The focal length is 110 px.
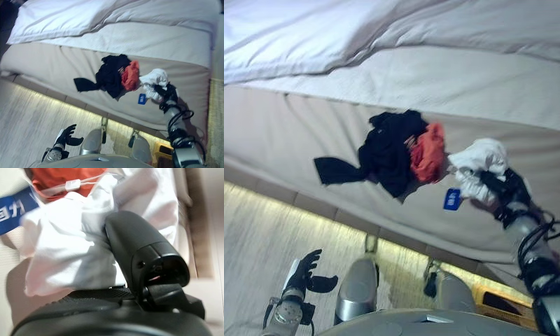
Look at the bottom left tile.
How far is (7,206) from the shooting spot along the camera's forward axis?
20.0 cm

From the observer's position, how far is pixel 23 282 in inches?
8.33

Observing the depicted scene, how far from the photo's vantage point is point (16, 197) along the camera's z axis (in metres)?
0.207

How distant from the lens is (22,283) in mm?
211

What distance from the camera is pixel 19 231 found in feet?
0.693
